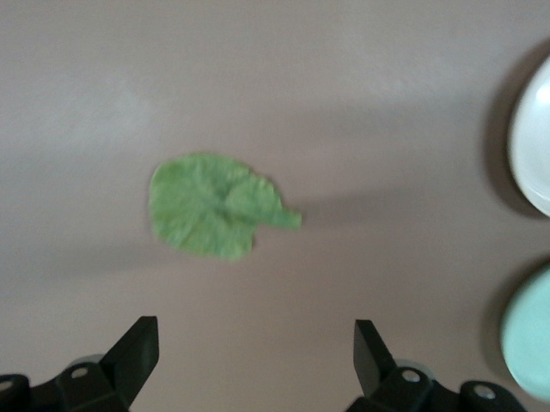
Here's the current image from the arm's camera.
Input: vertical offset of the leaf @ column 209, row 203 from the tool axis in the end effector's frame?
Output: Go 5.3 centimetres up.
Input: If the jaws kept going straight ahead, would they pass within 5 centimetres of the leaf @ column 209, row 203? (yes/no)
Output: no
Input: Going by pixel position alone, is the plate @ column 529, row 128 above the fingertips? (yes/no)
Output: Yes.
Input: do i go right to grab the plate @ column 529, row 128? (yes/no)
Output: yes
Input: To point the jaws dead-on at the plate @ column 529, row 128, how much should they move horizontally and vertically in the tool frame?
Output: Shift 26.5 centimetres right and 12.9 centimetres up.
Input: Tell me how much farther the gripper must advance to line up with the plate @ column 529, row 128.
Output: About 18.1 centimetres, forward only.
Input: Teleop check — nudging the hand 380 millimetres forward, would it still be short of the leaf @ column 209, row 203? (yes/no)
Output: no
